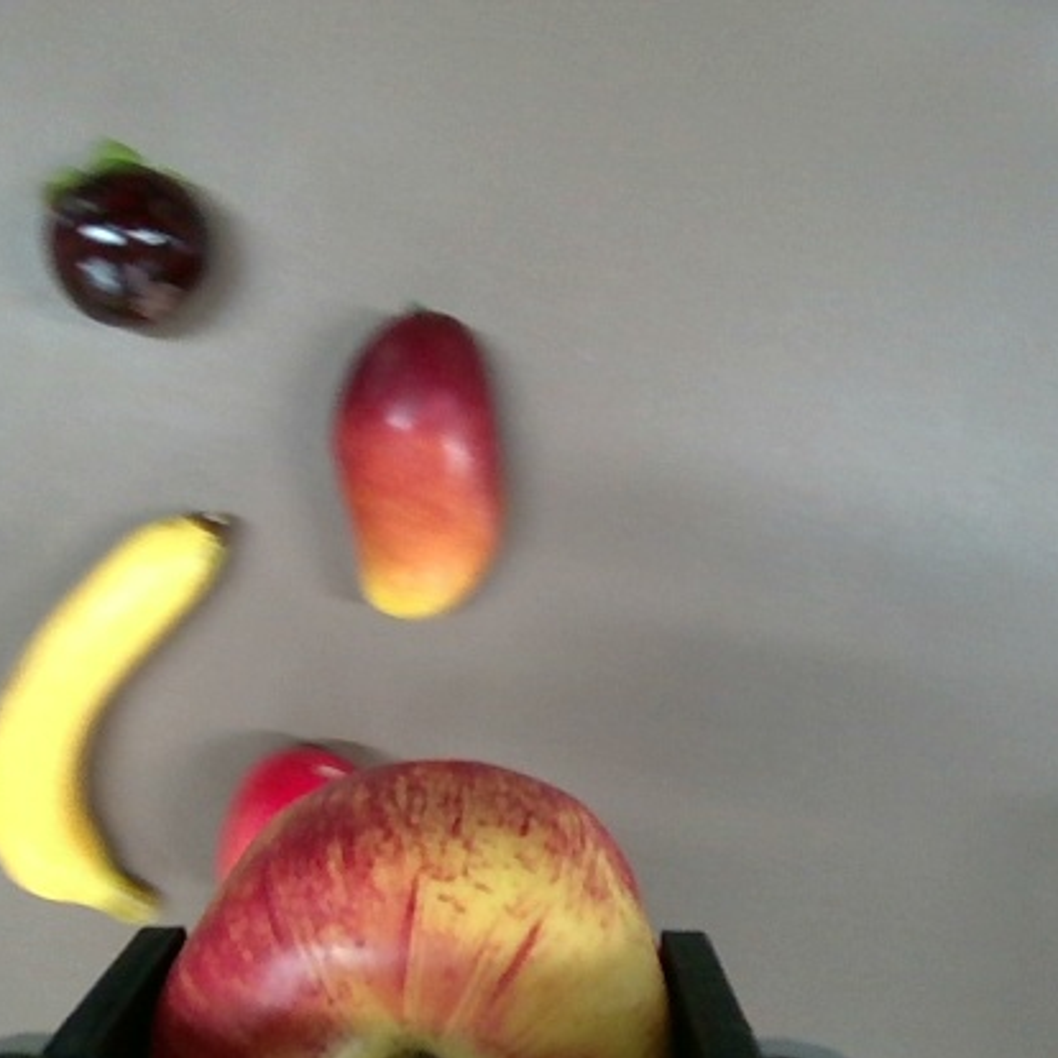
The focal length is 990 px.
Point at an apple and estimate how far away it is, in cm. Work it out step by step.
Pixel: (410, 1028)
Endpoints: (162, 994), (663, 994)
Size in the image = 663 − 162 = 501 px
True size ≈ 6.7 cm
Distance from the camera = focal length × true size / size in the image = 990 × 6.7 / 501 = 13.2 cm
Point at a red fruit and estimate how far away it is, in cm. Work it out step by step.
Pixel: (415, 433)
Endpoints: (393, 322), (448, 609)
Size in the image = √((448 − 393)² + (609 − 322)²) = 292 px
True size ≈ 11.5 cm
Distance from the camera = focal length × true size / size in the image = 990 × 11.5 / 292 = 39.0 cm
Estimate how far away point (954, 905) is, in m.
0.502
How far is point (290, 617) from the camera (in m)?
0.443
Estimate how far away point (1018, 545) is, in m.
0.465
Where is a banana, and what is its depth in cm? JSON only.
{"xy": [34, 811], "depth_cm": 41.5}
